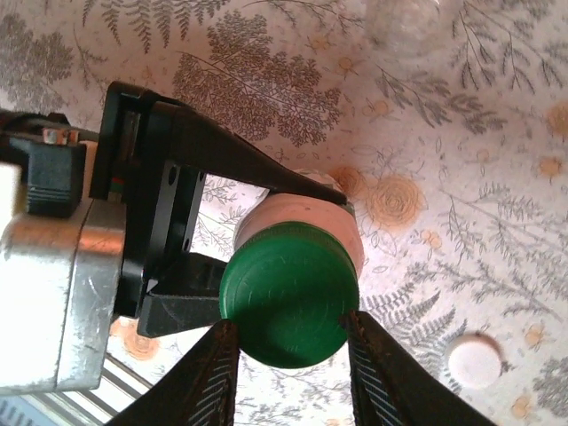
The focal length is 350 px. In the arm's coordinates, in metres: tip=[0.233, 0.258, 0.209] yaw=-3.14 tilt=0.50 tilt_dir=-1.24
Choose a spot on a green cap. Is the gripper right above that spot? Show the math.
Green cap: at (288, 284)
Going straight down, the gripper lands at: (292, 331)
Error right in the picture ≈ -0.001 m
Error up in the picture ≈ 0.014 m
Picture right, in the arm's axes = (cos(yaw), sin(yaw)) = (cos(-3.14), sin(-3.14)) = (-1.000, -0.002)
Picture up, in the arm's axes = (-sin(yaw), cos(yaw)) = (0.002, -1.000)
Move = error right × picture right + error up × picture up = -0.001 × (-1.000, -0.002) + 0.014 × (0.002, -1.000) = (0.001, -0.014) m
New position = tip + move = (0.233, 0.258) + (0.001, -0.014) = (0.234, 0.244) m
Distance to move = √(0.001² + (-0.014)²) = 0.014 m
Lined up (within 0.02 m)? 0.014 < 0.02, so yes
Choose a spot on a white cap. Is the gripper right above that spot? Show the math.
White cap: at (474, 359)
Going straight down, the gripper lands at: (292, 331)
Error right in the picture ≈ 0.112 m
Error up in the picture ≈ -0.085 m
Picture right, in the arm's axes = (cos(yaw), sin(yaw)) = (cos(-3.14), sin(-3.14)) = (-1.000, -0.002)
Picture up, in the arm's axes = (-sin(yaw), cos(yaw)) = (0.002, -1.000)
Move = error right × picture right + error up × picture up = 0.112 × (-1.000, -0.002) + (-0.085) × (0.002, -1.000) = (-0.112, 0.085) m
New position = tip + move = (0.233, 0.258) + (-0.112, 0.085) = (0.121, 0.343) m
Distance to move = √((-0.112)² + 0.085²) = 0.141 m
Lined up (within 0.02 m)? 0.141 ≥ 0.02, so no
